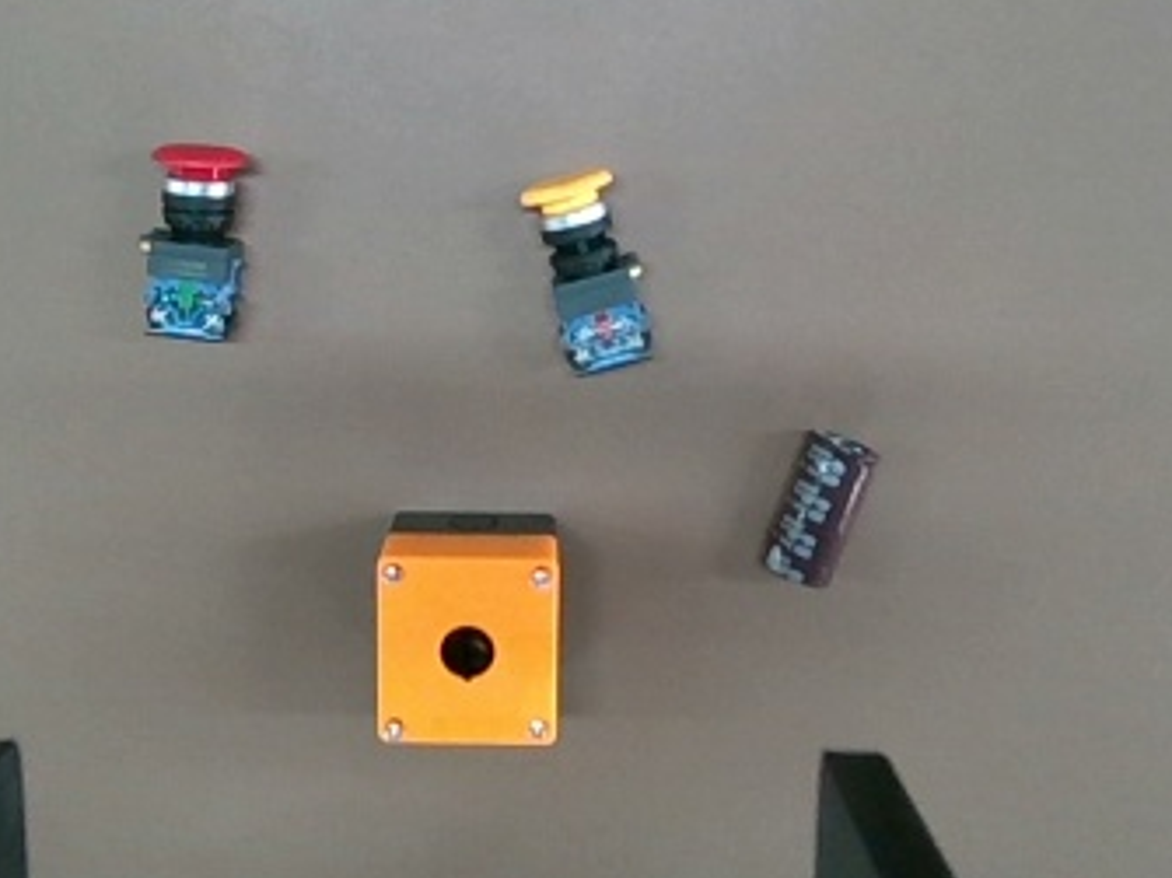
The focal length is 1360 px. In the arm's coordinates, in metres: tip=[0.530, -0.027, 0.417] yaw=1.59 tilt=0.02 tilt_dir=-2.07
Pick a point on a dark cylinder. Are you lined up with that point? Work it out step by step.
Dark cylinder: pixel (816, 505)
Going straight down, the gripper lands at: (507, 329)
Error right in the image ≈ 0.128 m
Error up in the image ≈ -0.072 m
Image right, in the arm's axes = (cos(yaw), sin(yaw)) = (cos(1.59), sin(1.59)) = (-0.019, 1.000)
Image up, in the arm's axes = (-sin(yaw), cos(yaw)) = (-1.000, -0.019)
Move = error right × image right + error up × image up = 0.128 × (-0.019, 1.000) + (-0.072) × (-1.000, -0.019) = (0.070, 0.129) m
Target = tip + move = (0.530, -0.027) + (0.070, 0.129) = (0.600, 0.102) m
Distance to move = √(0.070² + 0.129²) = 0.147 m
Lined up (within 0.02 m)? 0.147 ≥ 0.02, so no
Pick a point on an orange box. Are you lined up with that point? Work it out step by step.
Orange box: pixel (463, 634)
Going straight down, the gripper lands at: (507, 329)
Error right in the image ≈ -0.019 m
Error up in the image ≈ -0.122 m
Image right, in the arm's axes = (cos(yaw), sin(yaw)) = (cos(1.59), sin(1.59)) = (-0.019, 1.000)
Image up, in the arm's axes = (-sin(yaw), cos(yaw)) = (-1.000, -0.019)
Move = error right × image right + error up × image up = -0.019 × (-0.019, 1.000) + (-0.122) × (-1.000, -0.019) = (0.122, -0.017) m
Target = tip + move = (0.530, -0.027) + (0.122, -0.017) = (0.652, -0.044) m
Distance to move = √(0.122² + (-0.017)²) = 0.123 m
Lined up (within 0.02 m)? 0.123 ≥ 0.02, so no
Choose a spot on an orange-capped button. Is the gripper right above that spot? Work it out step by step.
Orange-capped button: pixel (586, 274)
Going straight down, the gripper lands at: (507, 329)
Error right in the image ≈ 0.032 m
Error up in the image ≈ 0.025 m
Image right, in the arm's axes = (cos(yaw), sin(yaw)) = (cos(1.59), sin(1.59)) = (-0.019, 1.000)
Image up, in the arm's axes = (-sin(yaw), cos(yaw)) = (-1.000, -0.019)
Move = error right × image right + error up × image up = 0.032 × (-0.019, 1.000) + 0.025 × (-1.000, -0.019) = (-0.026, 0.032) m
Target = tip + move = (0.530, -0.027) + (-0.026, 0.032) = (0.504, 0.005) m
Distance to move = √((-0.026)² + 0.032²) = 0.041 m
Lined up (within 0.02 m)? 0.041 ≥ 0.02, so no
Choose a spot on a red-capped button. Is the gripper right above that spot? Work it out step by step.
Red-capped button: pixel (197, 239)
Going straight down, the gripper lands at: (507, 329)
Error right in the image ≈ -0.126 m
Error up in the image ≈ 0.041 m
Image right, in the arm's axes = (cos(yaw), sin(yaw)) = (cos(1.59), sin(1.59)) = (-0.019, 1.000)
Image up, in the arm's axes = (-sin(yaw), cos(yaw)) = (-1.000, -0.019)
Move = error right × image right + error up × image up = -0.126 × (-0.019, 1.000) + 0.041 × (-1.000, -0.019) = (-0.039, -0.127) m
Target = tip + move = (0.530, -0.027) + (-0.039, -0.127) = (0.491, -0.154) m
Distance to move = √((-0.039)² + (-0.127)²) = 0.133 m
Lined up (within 0.02 m)? 0.133 ≥ 0.02, so no
